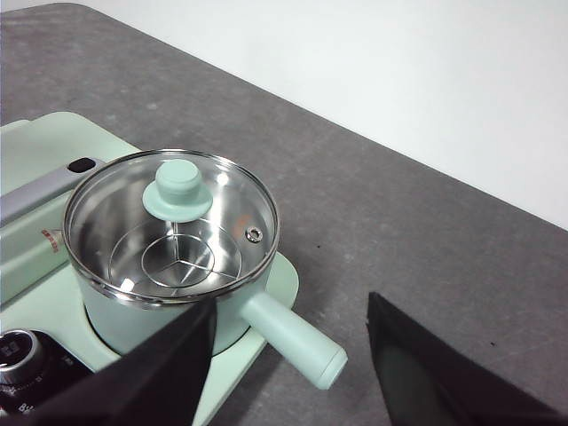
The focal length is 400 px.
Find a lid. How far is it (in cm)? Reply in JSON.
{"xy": [200, 237], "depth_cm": 33.5}
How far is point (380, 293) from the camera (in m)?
0.48
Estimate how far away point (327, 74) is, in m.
0.71
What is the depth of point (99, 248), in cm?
31.4
